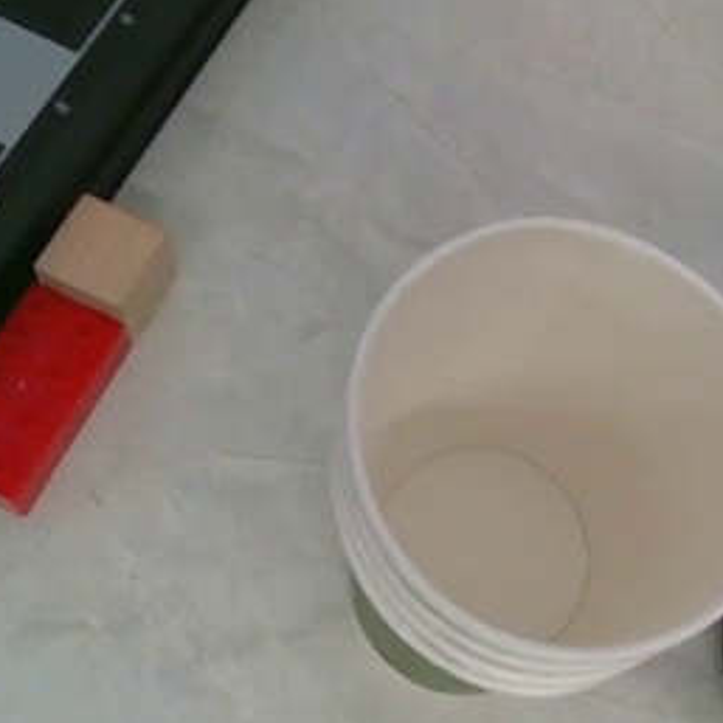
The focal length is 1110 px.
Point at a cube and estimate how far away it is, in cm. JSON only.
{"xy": [105, 260], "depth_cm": 33.7}
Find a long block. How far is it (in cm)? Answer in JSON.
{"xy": [26, 403], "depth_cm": 32.7}
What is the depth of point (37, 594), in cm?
32.8
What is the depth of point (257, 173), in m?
0.392
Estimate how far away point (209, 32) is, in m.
0.398
